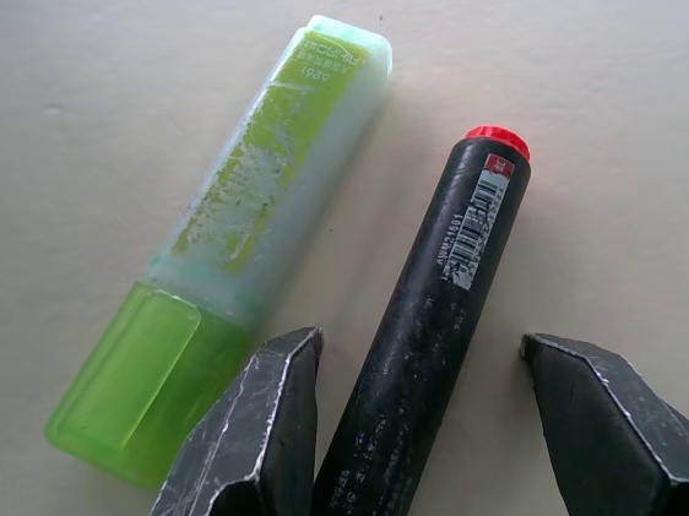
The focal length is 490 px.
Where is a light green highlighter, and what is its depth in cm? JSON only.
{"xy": [175, 345], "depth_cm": 9.0}
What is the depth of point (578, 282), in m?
0.110
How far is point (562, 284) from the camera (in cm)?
11.0
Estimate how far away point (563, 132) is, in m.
0.122
